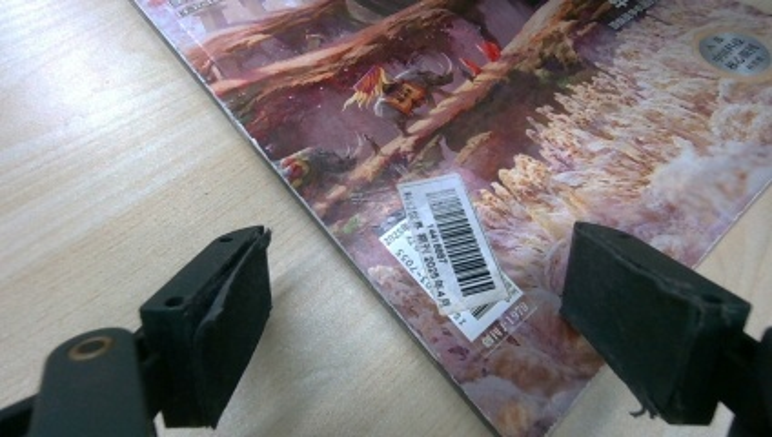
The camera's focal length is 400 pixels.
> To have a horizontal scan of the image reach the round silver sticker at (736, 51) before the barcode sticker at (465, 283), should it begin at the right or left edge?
right
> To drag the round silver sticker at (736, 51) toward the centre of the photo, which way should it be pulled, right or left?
left
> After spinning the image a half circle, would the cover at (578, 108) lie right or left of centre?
left
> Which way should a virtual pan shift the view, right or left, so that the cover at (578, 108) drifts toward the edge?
left
